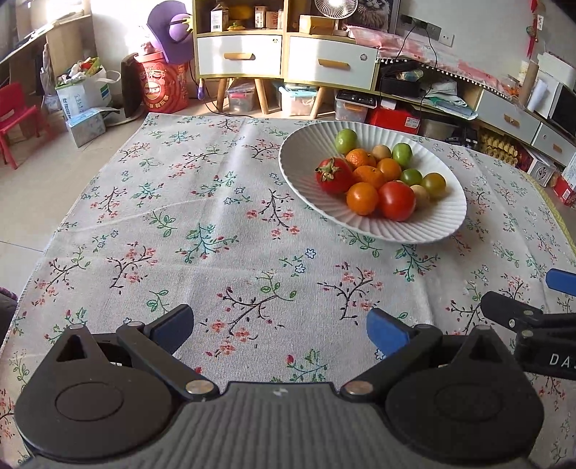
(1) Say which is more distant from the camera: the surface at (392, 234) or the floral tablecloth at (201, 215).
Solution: floral tablecloth at (201, 215)
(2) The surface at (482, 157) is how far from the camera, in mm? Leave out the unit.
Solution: 404
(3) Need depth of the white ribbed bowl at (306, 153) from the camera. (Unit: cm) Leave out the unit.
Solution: 29.2
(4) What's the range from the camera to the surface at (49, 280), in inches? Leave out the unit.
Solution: 7.4
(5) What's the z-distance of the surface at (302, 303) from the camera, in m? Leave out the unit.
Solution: 0.205
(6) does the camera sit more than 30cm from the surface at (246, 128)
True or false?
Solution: True.
